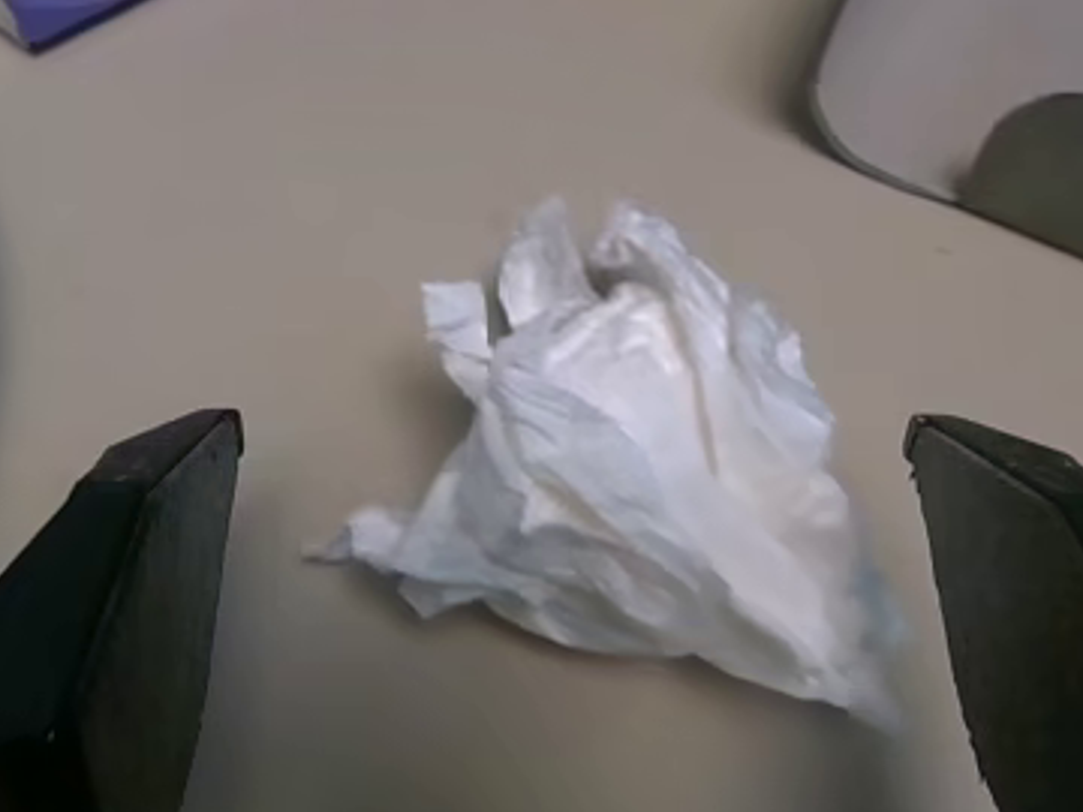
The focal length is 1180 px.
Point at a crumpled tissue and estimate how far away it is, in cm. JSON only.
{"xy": [630, 455], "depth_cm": 12.3}
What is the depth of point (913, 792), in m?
0.135
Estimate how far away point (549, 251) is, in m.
0.151
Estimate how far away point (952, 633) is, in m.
0.109
